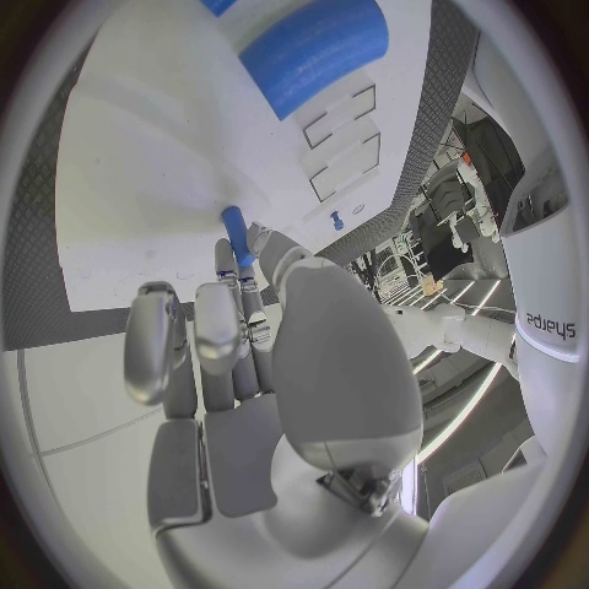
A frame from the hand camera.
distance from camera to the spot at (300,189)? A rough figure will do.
152 mm
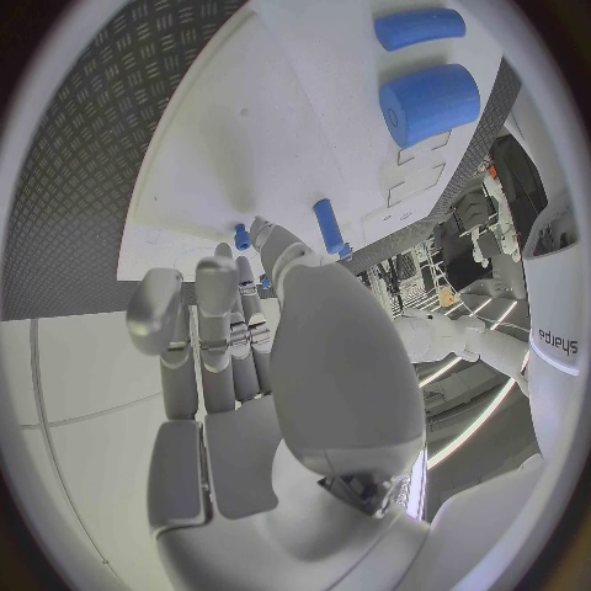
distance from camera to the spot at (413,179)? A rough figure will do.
129 mm
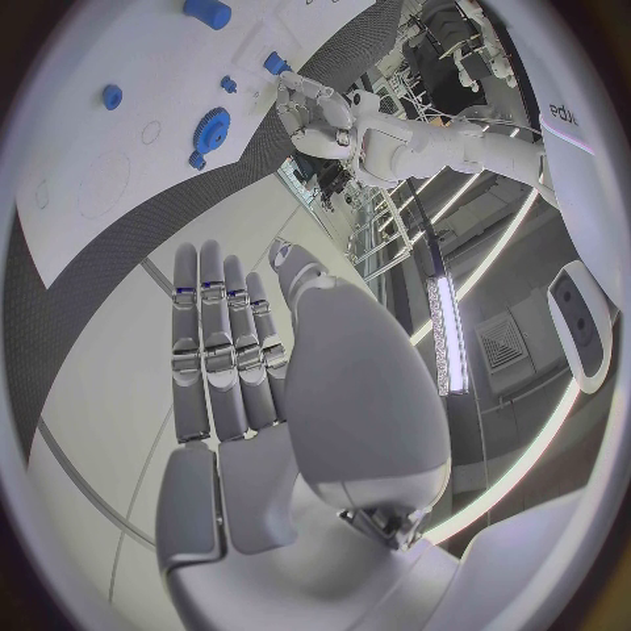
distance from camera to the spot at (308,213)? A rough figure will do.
1276 mm
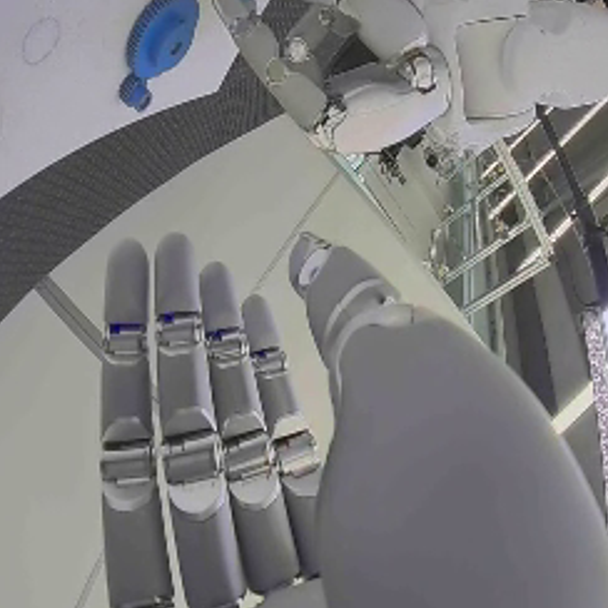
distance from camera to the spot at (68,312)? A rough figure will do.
941 mm
